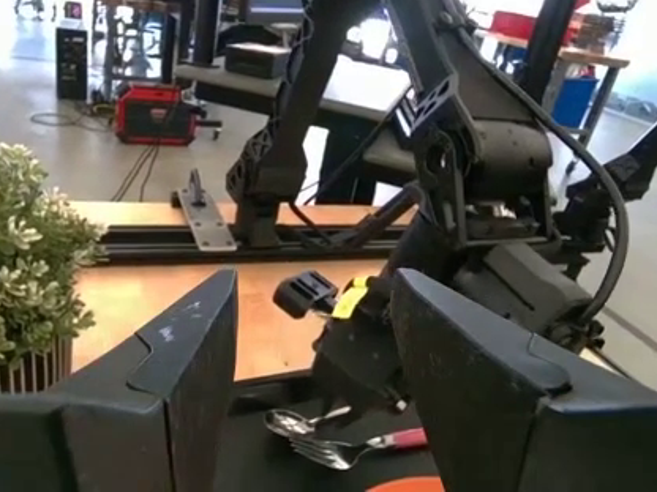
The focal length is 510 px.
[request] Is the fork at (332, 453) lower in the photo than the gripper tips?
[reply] Yes.
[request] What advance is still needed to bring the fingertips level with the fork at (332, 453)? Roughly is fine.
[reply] Approx. 23 cm.
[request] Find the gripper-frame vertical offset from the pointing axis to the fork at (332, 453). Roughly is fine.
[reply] 28 cm down.
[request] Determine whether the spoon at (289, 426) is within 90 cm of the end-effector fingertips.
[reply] Yes.
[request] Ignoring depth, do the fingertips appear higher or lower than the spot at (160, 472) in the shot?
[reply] Higher.
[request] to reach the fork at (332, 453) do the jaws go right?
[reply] Yes.
